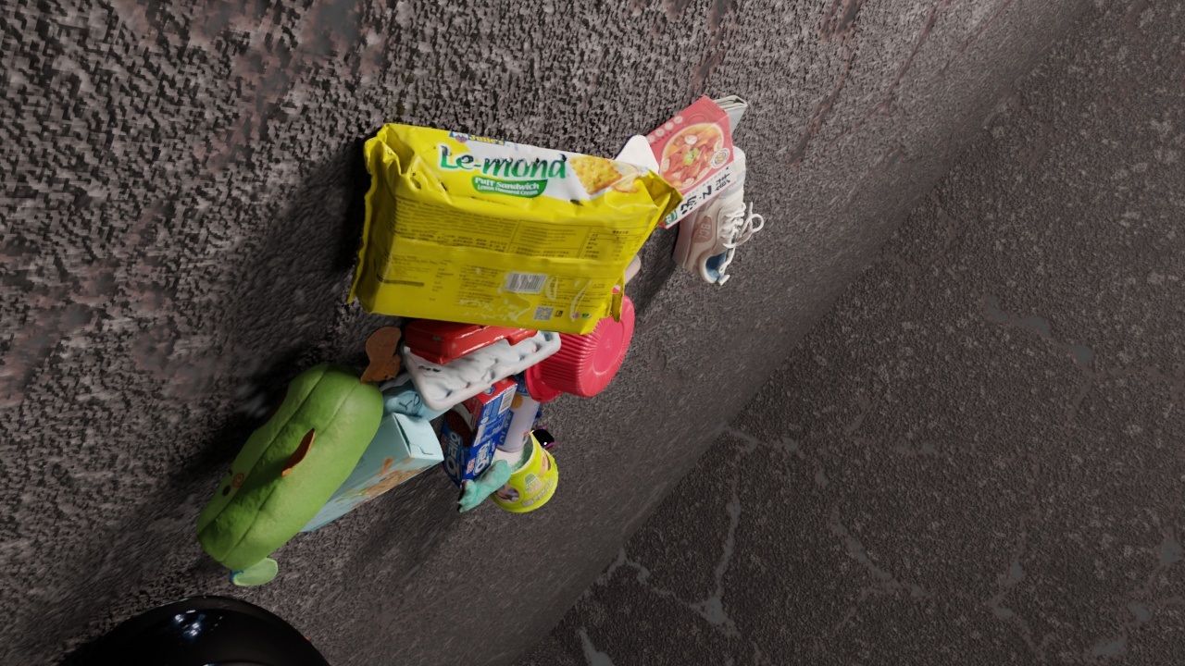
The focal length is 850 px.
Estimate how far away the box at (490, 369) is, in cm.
88.5
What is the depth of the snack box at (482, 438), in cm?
107.3
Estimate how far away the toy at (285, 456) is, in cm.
73.0
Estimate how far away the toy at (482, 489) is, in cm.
112.6
